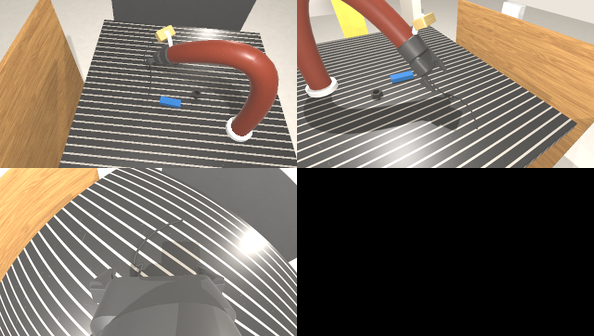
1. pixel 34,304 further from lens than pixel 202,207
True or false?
false
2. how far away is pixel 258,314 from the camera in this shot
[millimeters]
Looks like 199 mm.
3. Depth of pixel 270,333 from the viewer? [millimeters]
Approximately 179 mm.
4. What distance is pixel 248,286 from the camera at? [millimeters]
Somewhere near 226 mm.
